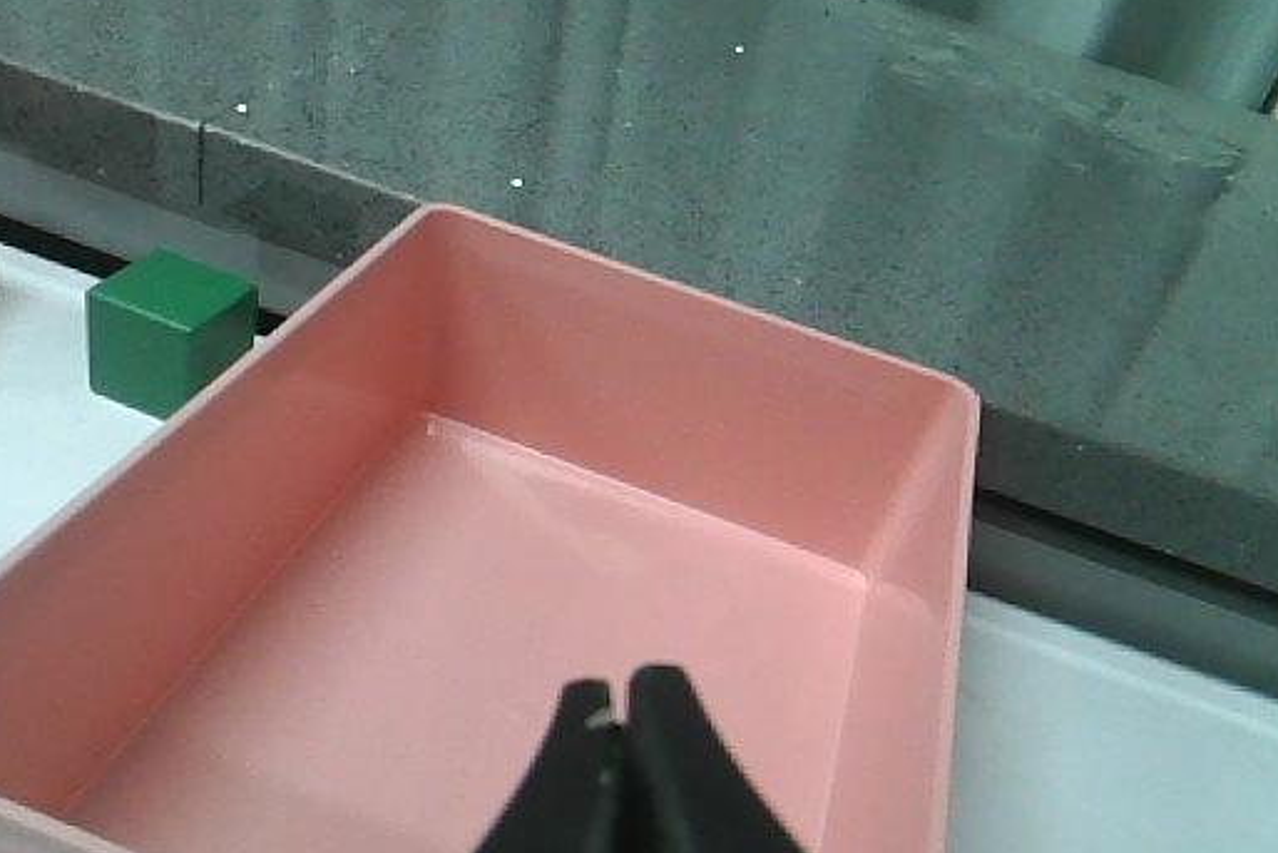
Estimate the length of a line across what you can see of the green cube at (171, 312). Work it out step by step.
Physical size ≈ 6.7 cm
Opposite edges: (134, 407), (192, 259)
Apparent size = √((192 - 134)² + (407 - 259)²) = 159 px
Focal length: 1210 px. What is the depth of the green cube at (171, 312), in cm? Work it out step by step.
Distance = focal length · physical size / apparent size = 1210 · 6.7 / 159 = 51.0 cm
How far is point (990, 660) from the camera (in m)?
0.502
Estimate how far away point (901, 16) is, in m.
0.964
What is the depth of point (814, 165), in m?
0.670
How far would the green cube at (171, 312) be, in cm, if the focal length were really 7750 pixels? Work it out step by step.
Distance = focal length · physical size / apparent size = 7750 · 6.7 / 159 = 326.6 cm
